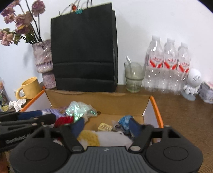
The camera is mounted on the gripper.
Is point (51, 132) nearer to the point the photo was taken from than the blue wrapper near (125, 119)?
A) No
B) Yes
B)
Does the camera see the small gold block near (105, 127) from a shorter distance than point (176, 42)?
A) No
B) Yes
B)
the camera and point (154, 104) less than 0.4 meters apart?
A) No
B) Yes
B)
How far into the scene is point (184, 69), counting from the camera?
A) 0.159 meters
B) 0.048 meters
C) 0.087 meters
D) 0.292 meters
D)
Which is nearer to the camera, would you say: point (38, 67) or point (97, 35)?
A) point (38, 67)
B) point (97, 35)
B)
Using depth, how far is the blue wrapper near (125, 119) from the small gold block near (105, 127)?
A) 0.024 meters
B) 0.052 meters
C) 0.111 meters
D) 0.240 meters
B)
